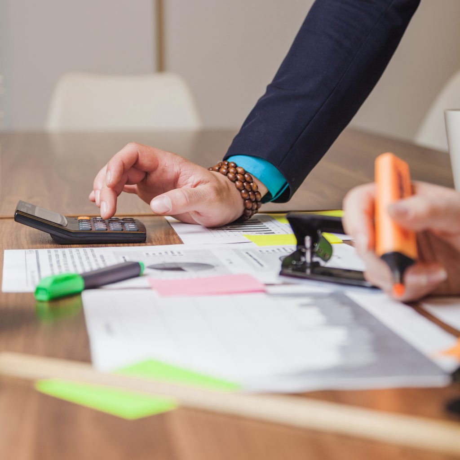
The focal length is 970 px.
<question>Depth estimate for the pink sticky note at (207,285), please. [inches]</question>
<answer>33.7 inches</answer>
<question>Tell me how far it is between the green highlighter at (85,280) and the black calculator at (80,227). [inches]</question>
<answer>8.5 inches</answer>
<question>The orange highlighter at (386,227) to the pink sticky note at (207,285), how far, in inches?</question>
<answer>7.5 inches</answer>
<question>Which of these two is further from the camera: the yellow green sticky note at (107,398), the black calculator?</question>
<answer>The black calculator</answer>
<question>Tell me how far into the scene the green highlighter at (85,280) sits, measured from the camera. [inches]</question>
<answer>32.9 inches</answer>
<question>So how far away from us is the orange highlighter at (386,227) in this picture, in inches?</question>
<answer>28.9 inches</answer>
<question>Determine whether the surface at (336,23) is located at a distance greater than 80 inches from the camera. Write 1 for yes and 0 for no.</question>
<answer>0</answer>
